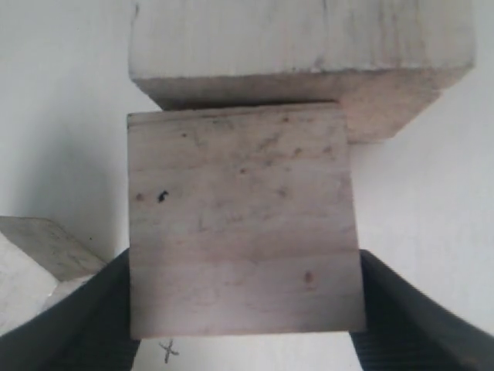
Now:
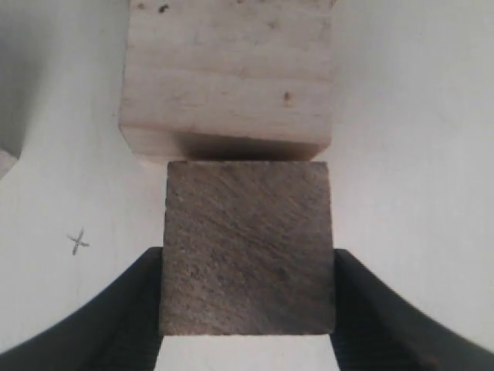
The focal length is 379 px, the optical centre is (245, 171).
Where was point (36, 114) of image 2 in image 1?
[125, 221]
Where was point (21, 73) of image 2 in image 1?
[109, 181]
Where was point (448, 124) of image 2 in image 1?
out of view
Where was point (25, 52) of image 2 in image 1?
[110, 161]
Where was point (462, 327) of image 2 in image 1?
out of view
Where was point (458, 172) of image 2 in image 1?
out of view
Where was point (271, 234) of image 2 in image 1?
out of view
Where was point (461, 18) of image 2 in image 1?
out of view
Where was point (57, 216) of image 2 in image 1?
hidden
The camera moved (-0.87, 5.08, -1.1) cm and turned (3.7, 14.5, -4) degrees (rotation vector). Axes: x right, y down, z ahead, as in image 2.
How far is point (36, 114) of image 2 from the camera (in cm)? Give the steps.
In image 1: (125, 221)
Lens distortion: small
With the camera's turn undone = (125, 221) rotated by (-3.7, -14.5, 4) degrees = (1, 241)
Disparity in y = 241 - 114 = 127 px
Pixels from centre = 241 - 171 = 70 px
Depth = (focal length * move down - pixels from centre * move ahead) / disparity = (379 * 5.08 - 70 * (-1.1)) / 127 = (1925.32 - (-77)) / 127 = 2002.32 / 127 = 15.8 cm
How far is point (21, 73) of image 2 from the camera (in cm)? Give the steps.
In image 1: (109, 181)
Lens distortion: small
With the camera's turn undone = (109, 181) rotated by (-3.7, -14.5, 4) degrees = (-15, 194)
Disparity in y = 194 - 73 = 121 px
Pixels from centre = 194 - 171 = 23 px
Depth = (focal length * move down - pixels from centre * move ahead) / disparity = (379 * 5.08 - 23 * (-1.1)) / 121 = (1925.32 - (-25.3)) / 121 = 1950.62 / 121 = 16.1 cm
